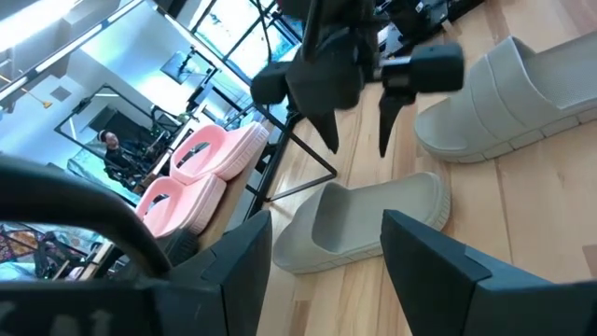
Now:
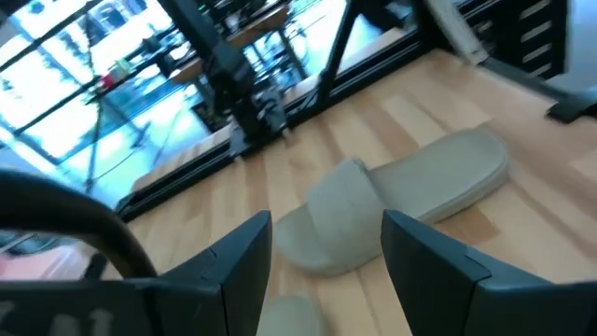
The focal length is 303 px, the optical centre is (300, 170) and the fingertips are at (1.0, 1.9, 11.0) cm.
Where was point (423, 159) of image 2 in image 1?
out of view
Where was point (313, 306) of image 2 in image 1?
[441, 185]
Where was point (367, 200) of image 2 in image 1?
[514, 84]
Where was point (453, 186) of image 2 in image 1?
out of view
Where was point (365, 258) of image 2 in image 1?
[505, 148]
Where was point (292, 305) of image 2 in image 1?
[421, 185]
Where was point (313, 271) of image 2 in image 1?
[449, 157]
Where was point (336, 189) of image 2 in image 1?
[486, 74]
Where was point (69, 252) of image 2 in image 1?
[256, 126]
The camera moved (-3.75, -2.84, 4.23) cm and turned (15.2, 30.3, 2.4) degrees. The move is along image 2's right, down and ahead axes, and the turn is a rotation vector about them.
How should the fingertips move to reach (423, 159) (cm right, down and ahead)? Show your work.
Match in image 1: out of view, so can't triangulate
Depth by eye ≈ 33.3 cm
Right of the camera = (x - centre x) × depth / focal length = (423 - 300) × 33.3 / 303 = 13.5 cm
Down from the camera = (y - centre y) × depth / focal length = (159 - 170) × 33.3 / 303 = -1.2 cm
Offset = (right, down, depth) - fingertips = (13.5, -1.2, 33.3) - (1.0, 1.9, 11.0) = (12.5, -3.1, 22.3) cm
Between the fingers? no
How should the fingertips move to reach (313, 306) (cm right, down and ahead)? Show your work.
Match in image 1: (441, 185)
Lens distortion: small
Without the rotation = (441, 185) rotated by (-15.2, -30.3, -2.4) degrees = (275, 263)
Shift in y = 263 - 306 = -43 px
Pixels from centre = 263 - 170 = 93 px
Depth = (focal length × move down - pixels from centre × move ahead) / shift = (303 × (-2.84) - 93 × 4.23) / (-43) = (-860.52 - 393.39) / (-43) = -1253.91 / (-43) = 29.2 cm
Right of the camera = (x - centre x) × depth / focal length = (313 - 300) × 29.2 / 303 = 1.3 cm
Down from the camera = (y - centre y) × depth / focal length = (306 - 170) × 29.2 / 303 = 13.1 cm
Offset = (right, down, depth) - fingertips = (1.3, 13.1, 29.2) - (1.0, 1.9, 11.0) = (0.3, 11.2, 18.2) cm
Between the fingers? no
